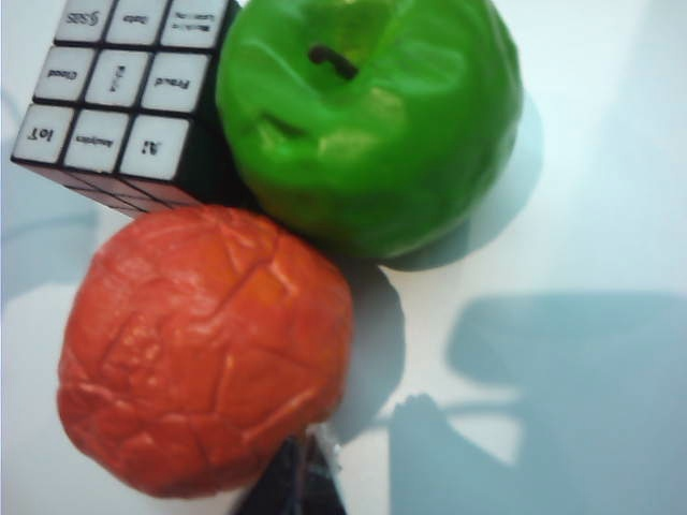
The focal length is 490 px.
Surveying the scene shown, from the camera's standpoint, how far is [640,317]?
0.477 ft

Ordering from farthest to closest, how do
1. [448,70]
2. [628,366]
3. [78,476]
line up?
[78,476], [628,366], [448,70]

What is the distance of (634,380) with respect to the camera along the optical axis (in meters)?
0.142

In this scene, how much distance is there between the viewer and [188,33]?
0.441 feet

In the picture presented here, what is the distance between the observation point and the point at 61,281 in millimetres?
198

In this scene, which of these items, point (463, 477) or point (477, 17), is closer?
point (477, 17)

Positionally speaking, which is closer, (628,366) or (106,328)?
(106,328)

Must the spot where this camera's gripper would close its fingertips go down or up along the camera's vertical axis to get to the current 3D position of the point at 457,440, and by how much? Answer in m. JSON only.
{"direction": "down", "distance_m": 0.019}

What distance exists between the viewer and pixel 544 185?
161 millimetres

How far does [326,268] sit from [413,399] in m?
0.058

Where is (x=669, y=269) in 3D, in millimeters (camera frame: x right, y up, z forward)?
(95, -4, 147)

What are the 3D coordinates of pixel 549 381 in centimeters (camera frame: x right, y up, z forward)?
(6.0, -3.8, 14.7)

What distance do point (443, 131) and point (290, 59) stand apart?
39 millimetres

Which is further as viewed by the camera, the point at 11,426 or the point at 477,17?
the point at 11,426

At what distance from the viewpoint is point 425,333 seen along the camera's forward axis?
159mm

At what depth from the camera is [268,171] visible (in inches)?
4.37

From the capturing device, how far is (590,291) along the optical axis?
0.493 ft

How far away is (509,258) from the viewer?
0.520 ft

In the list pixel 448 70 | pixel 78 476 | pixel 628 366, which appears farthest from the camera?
pixel 78 476

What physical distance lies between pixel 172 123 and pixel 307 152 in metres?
0.046

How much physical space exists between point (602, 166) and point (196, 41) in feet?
0.423

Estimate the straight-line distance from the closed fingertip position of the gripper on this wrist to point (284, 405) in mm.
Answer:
14

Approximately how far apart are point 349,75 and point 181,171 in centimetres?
5.0

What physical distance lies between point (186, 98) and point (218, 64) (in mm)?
13

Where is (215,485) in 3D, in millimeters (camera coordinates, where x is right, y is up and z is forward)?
(-31, -52, 112)

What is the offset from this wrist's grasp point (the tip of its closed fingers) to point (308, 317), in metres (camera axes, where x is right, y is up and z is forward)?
(-0.001, 0.023, 0.017)

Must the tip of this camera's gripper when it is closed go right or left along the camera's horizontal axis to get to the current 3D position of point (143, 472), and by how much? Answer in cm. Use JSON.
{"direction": "left", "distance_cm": 3.6}
